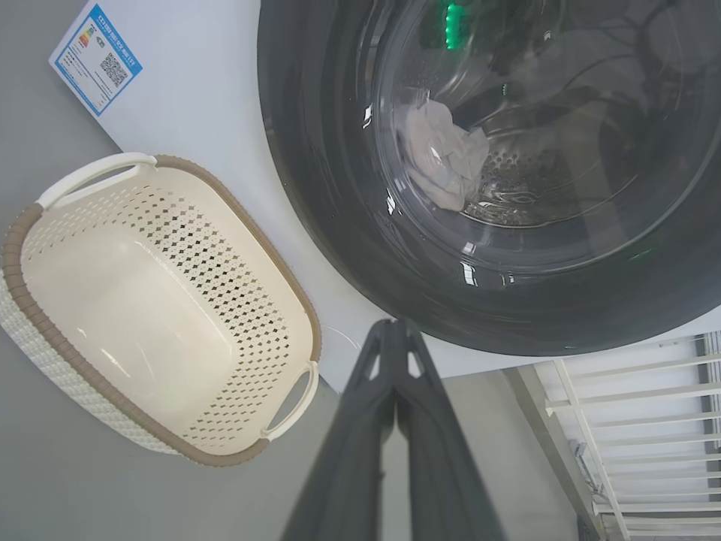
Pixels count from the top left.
Along the viewing direction, how far away is the point at <218, 343>?
Answer:
50.8 centimeters
What depth would a depth sensor at the camera report for the point at <669, 21>?
Answer:
22.2 centimeters
Next: the point at <245, 185> or the point at <10, 236>, which is closer to the camera?
Answer:
the point at <10, 236>
Which one's further back, the point at <314, 40> or the point at <221, 271>?
Answer:
the point at <221, 271>
From this vantage point, how far off is the point at <256, 59>?
Answer:
32.6 centimeters
